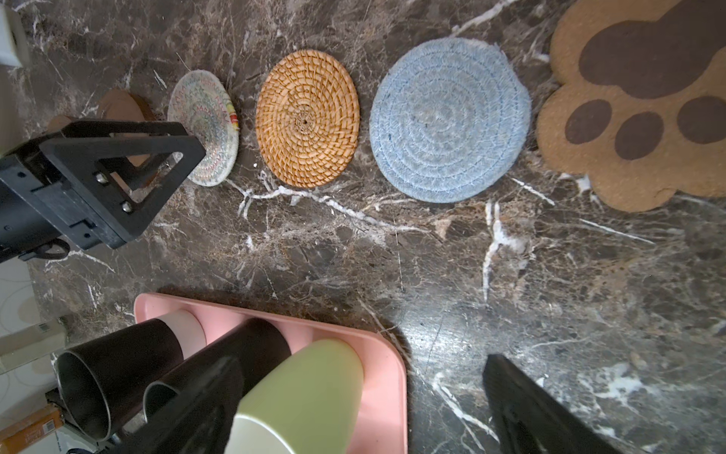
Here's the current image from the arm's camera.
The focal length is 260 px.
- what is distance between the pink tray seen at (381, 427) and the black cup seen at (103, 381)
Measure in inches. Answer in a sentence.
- The real-world distance between the pink tray seen at (381, 427) and the black cup seen at (103, 381) is approximately 10.0 inches.
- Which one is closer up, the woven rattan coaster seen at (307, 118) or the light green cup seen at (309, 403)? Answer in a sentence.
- Of the two, the woven rattan coaster seen at (307, 118) and the light green cup seen at (309, 403), the one nearest the camera is the light green cup.
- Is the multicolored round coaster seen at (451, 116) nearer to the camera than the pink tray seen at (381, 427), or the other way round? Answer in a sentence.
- Between the pink tray seen at (381, 427) and the multicolored round coaster seen at (451, 116), the one closer to the camera is the multicolored round coaster.
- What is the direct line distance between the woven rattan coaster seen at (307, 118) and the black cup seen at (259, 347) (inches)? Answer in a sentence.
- Measured in 3D, the distance from the woven rattan coaster seen at (307, 118) to the black cup seen at (259, 347) is 8.1 inches.
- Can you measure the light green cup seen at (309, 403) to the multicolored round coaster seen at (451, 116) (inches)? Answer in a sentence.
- The light green cup seen at (309, 403) and the multicolored round coaster seen at (451, 116) sit about 8.1 inches from each other.
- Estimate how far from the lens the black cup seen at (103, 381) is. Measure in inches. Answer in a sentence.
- The distance between the lens and the black cup seen at (103, 381) is 8.9 inches.
